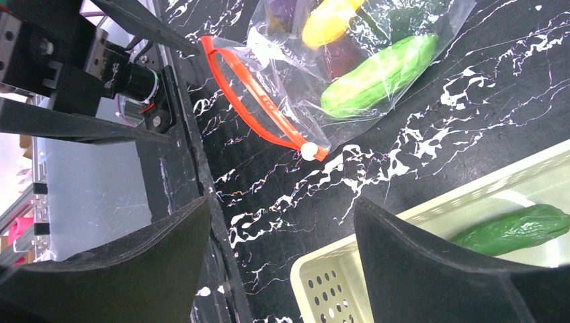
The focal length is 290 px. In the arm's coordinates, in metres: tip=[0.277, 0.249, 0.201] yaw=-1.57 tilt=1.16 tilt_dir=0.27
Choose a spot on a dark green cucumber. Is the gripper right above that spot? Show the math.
Dark green cucumber: at (537, 223)
Spot straight below the gripper: (373, 214)
Error right in the image ~ 0.128 m
Error up in the image ~ -0.011 m
Image right, in the arm's axes = (cos(yaw), sin(yaw)) = (cos(-1.57), sin(-1.57)) = (0.001, -1.000)
Image up, in the arm's axes = (-sin(yaw), cos(yaw)) = (1.000, 0.001)
Move = error right * image right + error up * image up = 0.128 * (0.001, -1.000) + (-0.011) * (1.000, 0.001) = (-0.011, -0.128) m
New position = tip + move = (0.277, 0.249) + (-0.011, -0.128) = (0.266, 0.121) m
Distance to move = sqrt((-0.011)**2 + (-0.128)**2) = 0.128 m
Lined up (within 0.02 m)? 0.128 >= 0.02, so no
